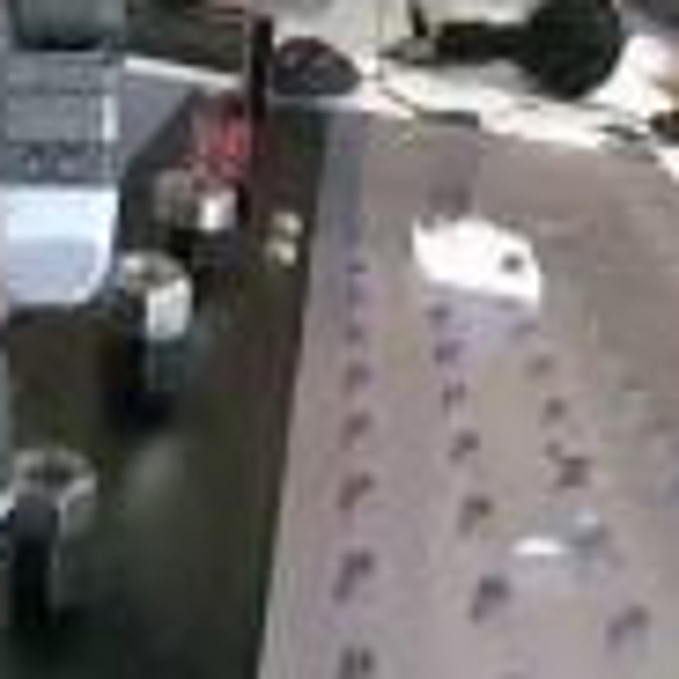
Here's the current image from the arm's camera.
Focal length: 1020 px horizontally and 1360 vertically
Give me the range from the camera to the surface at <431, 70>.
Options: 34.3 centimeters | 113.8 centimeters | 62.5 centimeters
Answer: 113.8 centimeters
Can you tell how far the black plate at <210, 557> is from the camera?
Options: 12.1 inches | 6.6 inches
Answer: 6.6 inches
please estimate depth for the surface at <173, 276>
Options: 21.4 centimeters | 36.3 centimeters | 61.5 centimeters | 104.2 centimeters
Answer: 21.4 centimeters
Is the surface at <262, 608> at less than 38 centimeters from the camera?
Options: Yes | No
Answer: Yes
